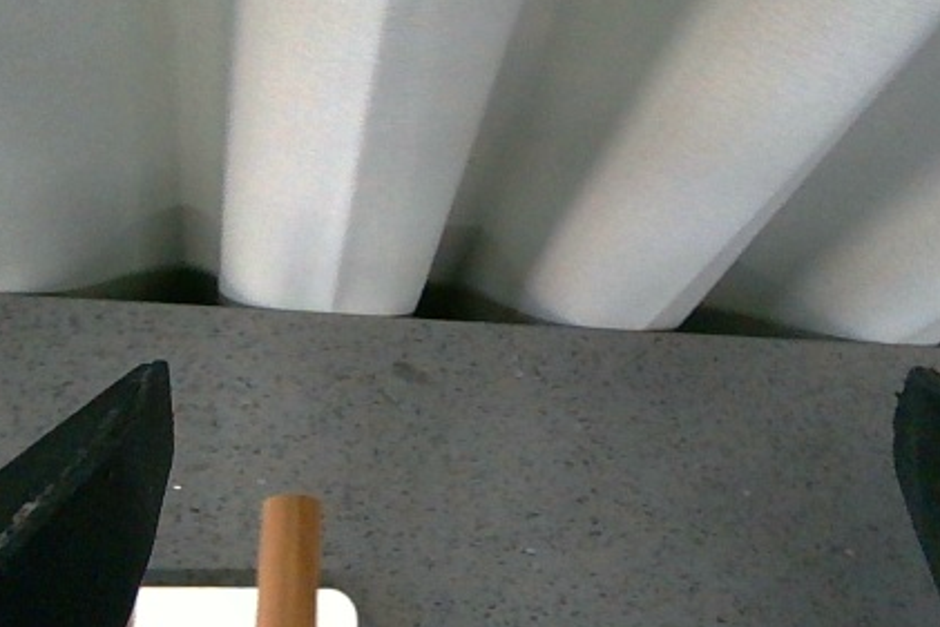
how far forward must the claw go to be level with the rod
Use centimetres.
5.2 centimeters

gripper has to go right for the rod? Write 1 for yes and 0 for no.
0

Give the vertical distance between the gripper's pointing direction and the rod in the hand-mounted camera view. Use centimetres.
Down 11.0 centimeters

